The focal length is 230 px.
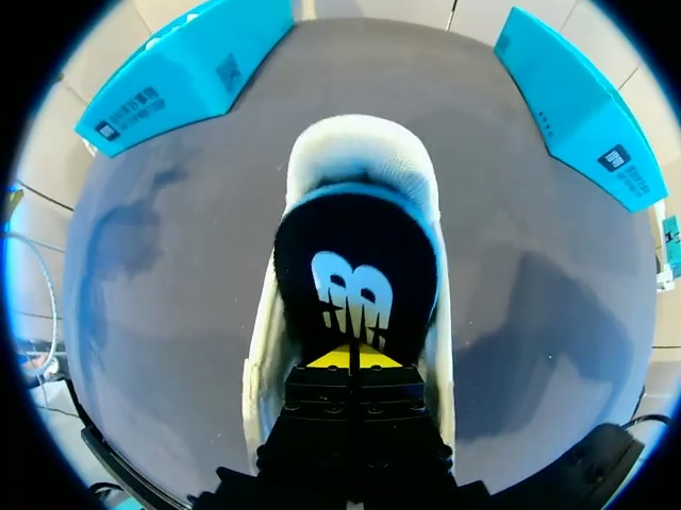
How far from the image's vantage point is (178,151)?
18.8 centimetres

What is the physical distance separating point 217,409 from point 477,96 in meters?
0.452

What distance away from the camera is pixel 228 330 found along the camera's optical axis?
0.515 feet

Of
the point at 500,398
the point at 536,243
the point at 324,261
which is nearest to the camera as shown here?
the point at 324,261

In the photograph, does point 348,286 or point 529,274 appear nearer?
point 348,286

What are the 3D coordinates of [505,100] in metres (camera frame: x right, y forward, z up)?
(0.209, 0.197, 0.225)

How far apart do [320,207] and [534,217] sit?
0.221m

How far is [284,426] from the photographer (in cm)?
5.4

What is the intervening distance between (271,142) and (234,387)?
225 mm

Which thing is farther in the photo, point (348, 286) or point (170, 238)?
point (170, 238)

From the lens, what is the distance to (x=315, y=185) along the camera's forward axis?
6.3 cm

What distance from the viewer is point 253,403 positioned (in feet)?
0.203

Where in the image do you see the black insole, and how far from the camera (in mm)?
[358,256], 69 mm

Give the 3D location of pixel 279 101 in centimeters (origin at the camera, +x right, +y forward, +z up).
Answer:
(-8.5, 19.3, 17.9)

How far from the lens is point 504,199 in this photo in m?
0.173

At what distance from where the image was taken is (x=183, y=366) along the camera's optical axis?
0.151 m

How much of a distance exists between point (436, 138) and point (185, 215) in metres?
0.258

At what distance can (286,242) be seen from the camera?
2.77 inches
